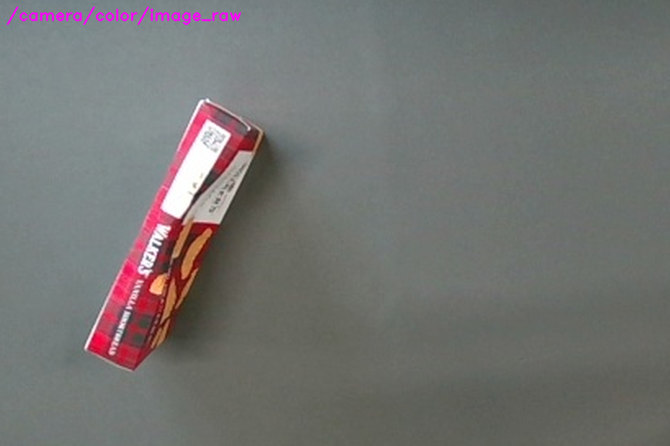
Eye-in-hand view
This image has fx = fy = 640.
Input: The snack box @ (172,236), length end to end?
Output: 21.2cm
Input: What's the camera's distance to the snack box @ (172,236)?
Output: 46.5cm
